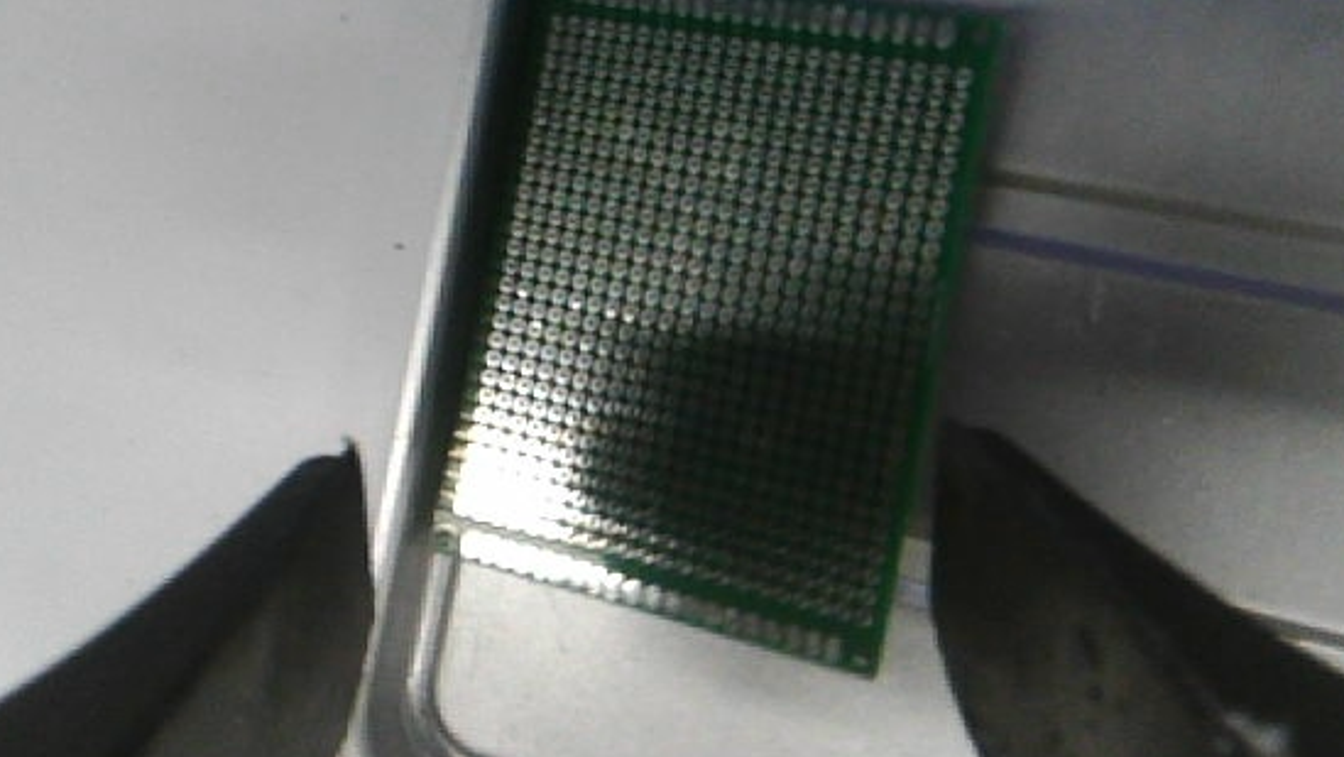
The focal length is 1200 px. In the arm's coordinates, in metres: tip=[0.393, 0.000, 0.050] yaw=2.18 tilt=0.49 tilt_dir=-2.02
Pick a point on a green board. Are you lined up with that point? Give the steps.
Green board: at (696, 405)
Going straight down, the gripper lands at: (737, 470)
Offset right in the image ≈ -0.005 m
Offset up in the image ≈ 0.008 m
Image right, in the arm's axes = (cos(yaw), sin(yaw)) = (cos(2.18), sin(2.18)) = (-0.572, 0.820)
Image up, in the arm's axes = (-sin(yaw), cos(yaw)) = (-0.820, -0.572)
Move = offset right · image right + offset up · image up = -0.005 · (-0.572, 0.820) + 0.008 · (-0.820, -0.572) = (-0.004, -0.009) m
New position = tip + move = (0.393, 0.000) + (-0.004, -0.009) = (0.389, -0.009) m
Length of the move = √((-0.004)² + (-0.009)²) = 0.010 m
Lined up (within 0.02 m)? 0.010 < 0.02, so yes
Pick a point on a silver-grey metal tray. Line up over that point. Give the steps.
Silver-grey metal tray: at (1186, 324)
Going straight down, the gripper lands at: (737, 470)
Offset right in the image ≈ 0.054 m
Offset up in the image ≈ 0.018 m
Image right, in the arm's axes = (cos(yaw), sin(yaw)) = (cos(2.18), sin(2.18)) = (-0.572, 0.820)
Image up, in the arm's axes = (-sin(yaw), cos(yaw)) = (-0.820, -0.572)
Move = offset right · image right + offset up · image up = 0.054 · (-0.572, 0.820) + 0.018 · (-0.820, -0.572) = (-0.046, 0.034) m
New position = tip + move = (0.393, 0.000) + (-0.046, 0.034) = (0.347, 0.034) m
Length of the move = √((-0.046)² + 0.034²) = 0.057 m
Lined up already (within 0.02 m)? 0.057 ≥ 0.02, so no
